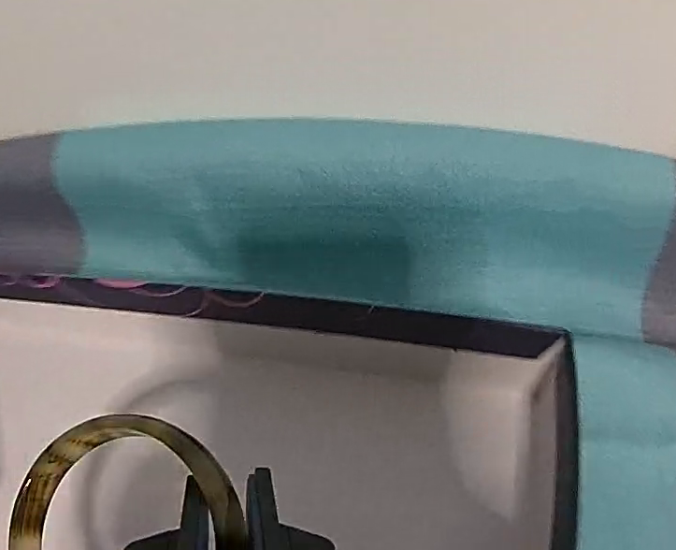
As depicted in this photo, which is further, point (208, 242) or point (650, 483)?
point (208, 242)

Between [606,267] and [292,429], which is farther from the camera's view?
[606,267]

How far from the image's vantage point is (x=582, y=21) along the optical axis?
0.563 feet

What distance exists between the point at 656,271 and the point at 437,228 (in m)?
0.093

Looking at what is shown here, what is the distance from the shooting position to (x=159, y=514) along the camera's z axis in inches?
5.96

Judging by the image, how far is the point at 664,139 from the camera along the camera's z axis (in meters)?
0.190

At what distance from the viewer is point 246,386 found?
0.182 meters

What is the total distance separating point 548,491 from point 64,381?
16.4cm

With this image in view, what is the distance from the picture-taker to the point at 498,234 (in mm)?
213

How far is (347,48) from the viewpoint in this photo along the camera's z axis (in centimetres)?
19.8

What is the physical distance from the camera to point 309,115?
0.218m

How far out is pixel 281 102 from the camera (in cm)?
21.6

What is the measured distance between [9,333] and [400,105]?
0.586 ft

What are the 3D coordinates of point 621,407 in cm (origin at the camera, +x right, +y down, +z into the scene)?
(9.3, 3.8, 16.5)

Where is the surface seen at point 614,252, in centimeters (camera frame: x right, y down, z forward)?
(10.8, -1.2, 20.5)

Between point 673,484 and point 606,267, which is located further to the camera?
point 606,267

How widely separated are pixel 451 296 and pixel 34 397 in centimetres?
16.9

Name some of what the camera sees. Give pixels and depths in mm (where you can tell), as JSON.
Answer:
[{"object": "shallow dark blue tray", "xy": [568, 453], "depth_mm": 132}, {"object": "tortoiseshell bangle", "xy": [25, 537]}]
